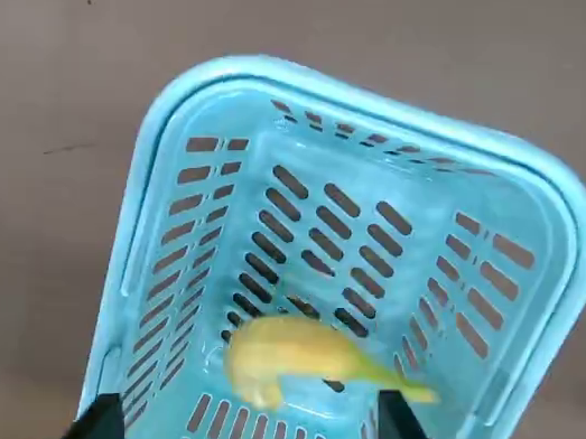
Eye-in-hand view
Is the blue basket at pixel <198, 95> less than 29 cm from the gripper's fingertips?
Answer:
Yes.
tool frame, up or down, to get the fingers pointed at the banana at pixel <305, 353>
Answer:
Down.
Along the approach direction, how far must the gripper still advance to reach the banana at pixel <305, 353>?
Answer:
Roughly 12.5 cm.
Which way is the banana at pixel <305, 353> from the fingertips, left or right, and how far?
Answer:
2.6 cm right.
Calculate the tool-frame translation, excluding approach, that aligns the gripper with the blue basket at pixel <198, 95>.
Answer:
2.5 cm left, then 11.2 cm up.
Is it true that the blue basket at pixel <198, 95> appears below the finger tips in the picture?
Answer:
No.
